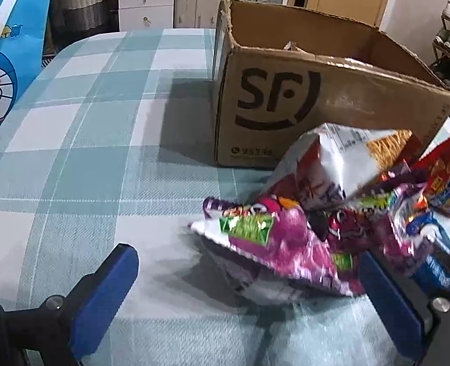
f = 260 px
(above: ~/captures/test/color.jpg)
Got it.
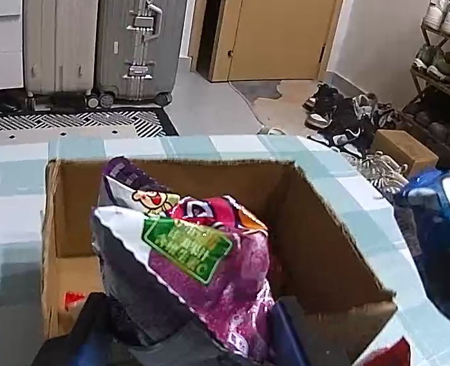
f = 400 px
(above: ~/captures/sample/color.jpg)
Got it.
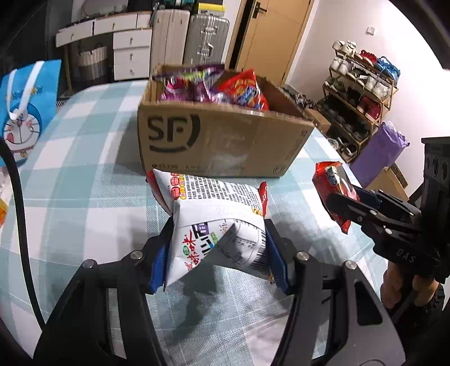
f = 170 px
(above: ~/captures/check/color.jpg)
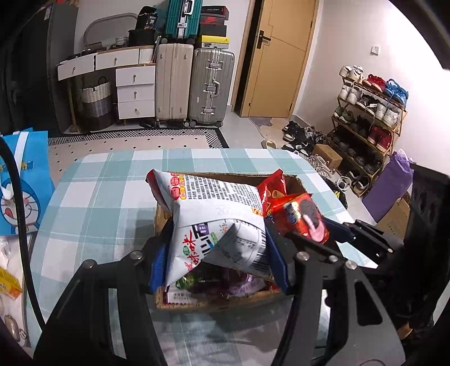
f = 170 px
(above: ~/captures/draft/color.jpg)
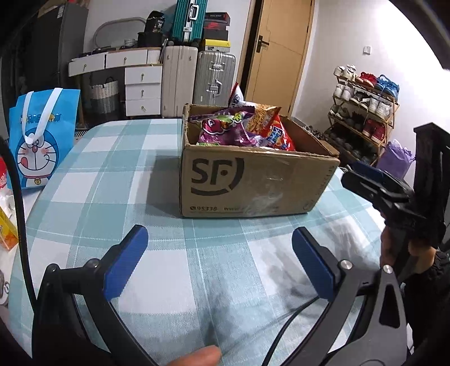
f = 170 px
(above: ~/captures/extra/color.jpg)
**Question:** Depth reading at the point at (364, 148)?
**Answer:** 137.0 cm

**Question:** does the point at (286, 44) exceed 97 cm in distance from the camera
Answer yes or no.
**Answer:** yes

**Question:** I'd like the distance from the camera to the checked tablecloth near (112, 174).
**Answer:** 27.8 cm

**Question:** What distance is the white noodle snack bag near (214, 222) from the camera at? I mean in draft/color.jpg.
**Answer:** 9.2 cm

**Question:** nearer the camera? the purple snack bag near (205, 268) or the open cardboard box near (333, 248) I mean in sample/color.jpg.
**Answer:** the purple snack bag

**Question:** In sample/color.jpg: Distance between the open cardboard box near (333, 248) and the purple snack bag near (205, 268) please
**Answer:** 22.9 cm

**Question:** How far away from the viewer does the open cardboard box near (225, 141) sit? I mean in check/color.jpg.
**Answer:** 18.4 cm

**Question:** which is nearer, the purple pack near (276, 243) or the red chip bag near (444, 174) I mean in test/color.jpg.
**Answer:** the purple pack

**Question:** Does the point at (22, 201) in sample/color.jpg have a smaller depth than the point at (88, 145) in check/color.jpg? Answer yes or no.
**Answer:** no

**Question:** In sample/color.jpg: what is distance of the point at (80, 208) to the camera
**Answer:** 32.8 cm

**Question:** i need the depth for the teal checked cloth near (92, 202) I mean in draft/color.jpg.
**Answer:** 29.5 cm

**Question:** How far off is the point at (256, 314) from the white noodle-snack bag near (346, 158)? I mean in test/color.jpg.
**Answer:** 12.1 cm

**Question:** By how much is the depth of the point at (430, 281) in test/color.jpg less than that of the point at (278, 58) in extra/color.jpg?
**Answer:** 160.8 cm

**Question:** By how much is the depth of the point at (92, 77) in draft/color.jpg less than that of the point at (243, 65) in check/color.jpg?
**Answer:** 60.8 cm

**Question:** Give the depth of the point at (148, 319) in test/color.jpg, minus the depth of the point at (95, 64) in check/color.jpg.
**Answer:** -90.1 cm

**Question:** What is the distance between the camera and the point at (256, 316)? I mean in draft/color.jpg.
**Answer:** 19.8 cm

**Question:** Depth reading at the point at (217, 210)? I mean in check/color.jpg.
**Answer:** 9.5 cm

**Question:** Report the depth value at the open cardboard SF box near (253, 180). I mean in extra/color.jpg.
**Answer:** 20.6 cm

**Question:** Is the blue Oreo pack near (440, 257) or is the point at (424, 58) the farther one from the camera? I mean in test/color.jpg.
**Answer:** the point at (424, 58)

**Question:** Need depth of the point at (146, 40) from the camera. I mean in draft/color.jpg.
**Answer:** 103.7 cm

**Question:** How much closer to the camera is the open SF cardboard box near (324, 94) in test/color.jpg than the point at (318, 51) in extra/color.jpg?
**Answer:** 148.2 cm

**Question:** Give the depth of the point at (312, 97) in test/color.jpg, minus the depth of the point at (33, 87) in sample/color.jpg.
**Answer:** -142.5 cm

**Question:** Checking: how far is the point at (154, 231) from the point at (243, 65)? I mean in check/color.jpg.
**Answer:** 220.6 cm

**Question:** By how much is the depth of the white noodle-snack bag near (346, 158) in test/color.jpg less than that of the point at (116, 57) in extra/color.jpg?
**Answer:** 91.8 cm

